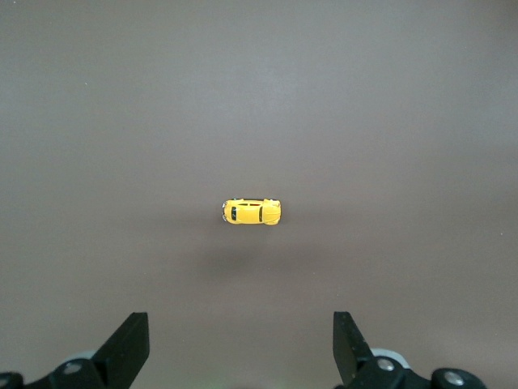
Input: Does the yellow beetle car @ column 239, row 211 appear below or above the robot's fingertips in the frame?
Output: Above.
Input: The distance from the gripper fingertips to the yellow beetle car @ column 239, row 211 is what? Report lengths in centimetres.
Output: Approximately 41.1 cm.
